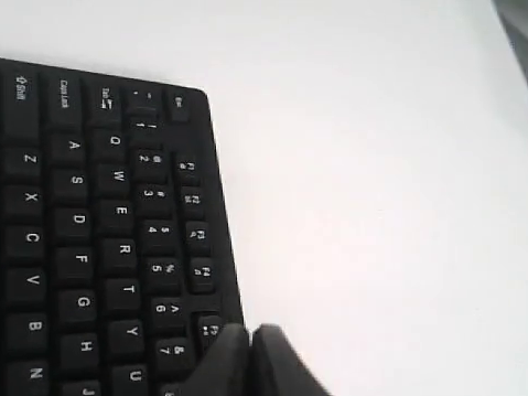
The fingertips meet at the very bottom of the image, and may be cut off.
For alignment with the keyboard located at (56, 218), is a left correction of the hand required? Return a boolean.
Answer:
true
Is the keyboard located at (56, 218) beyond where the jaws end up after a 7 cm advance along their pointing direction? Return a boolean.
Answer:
true
